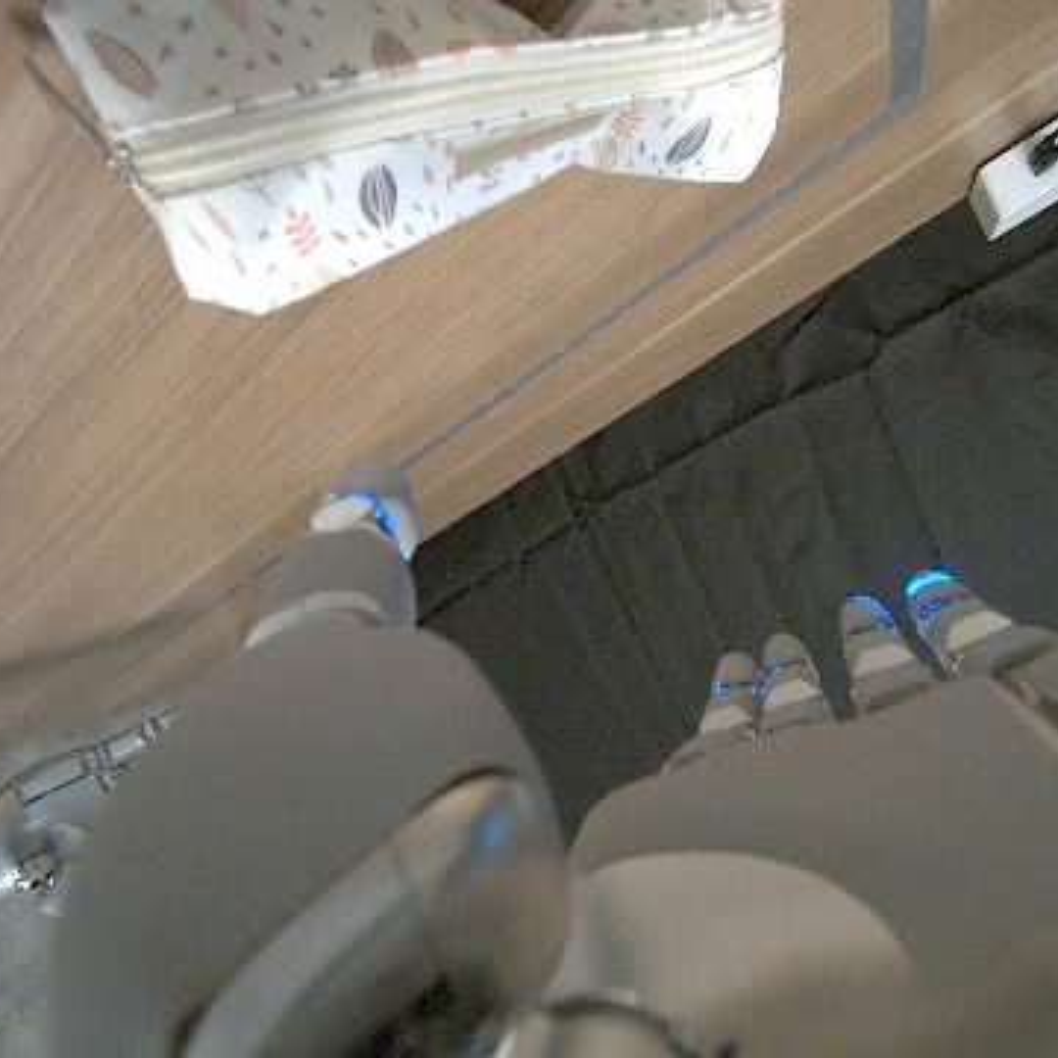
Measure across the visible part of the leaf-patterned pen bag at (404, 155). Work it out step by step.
Real size ≈ 18.8 cm
Edges: (107, 155), (759, 155)
Size in pixels = 759 - 107 = 652 px
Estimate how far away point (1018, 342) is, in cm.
65.6
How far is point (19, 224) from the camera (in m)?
0.19
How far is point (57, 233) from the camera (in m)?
0.20
